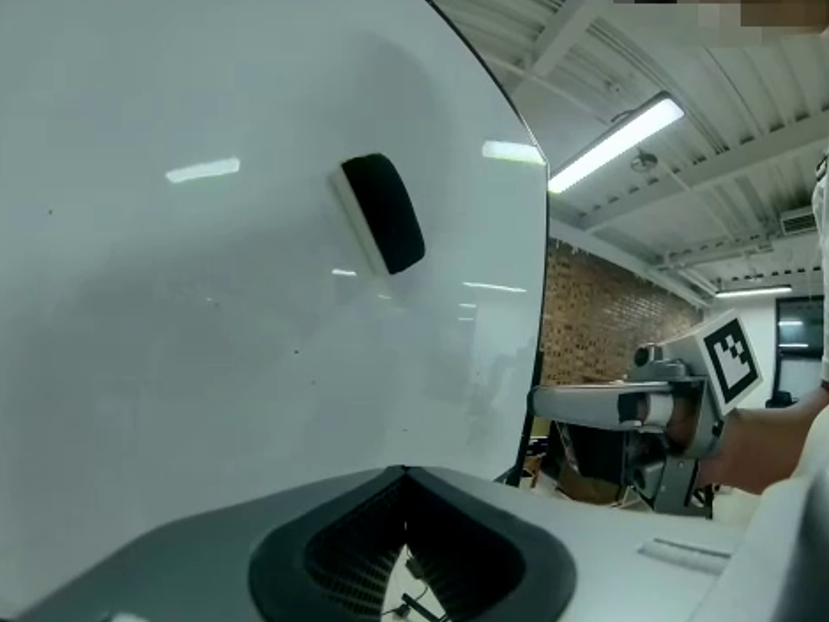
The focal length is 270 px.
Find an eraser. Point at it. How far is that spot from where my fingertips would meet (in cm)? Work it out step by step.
Where the fingertips would meet: at (424, 465), depth ≈ 11.0 cm
Eraser: at (382, 212), depth ≈ 23.1 cm
Forward = object depth - fingertip depth = 23.1 - 11.0 = 12.1 cm
Right of the fingertips ≈ -2.9 cm
Down from the fingertips ≈ -17.4 cm
Total distance = √(forward² + right² + down²) = √(12.1² + (-2.9)² + (-17.4)²) = 21.4 cm
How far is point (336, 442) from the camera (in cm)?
25.2
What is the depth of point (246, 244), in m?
0.178
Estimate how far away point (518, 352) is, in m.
0.584
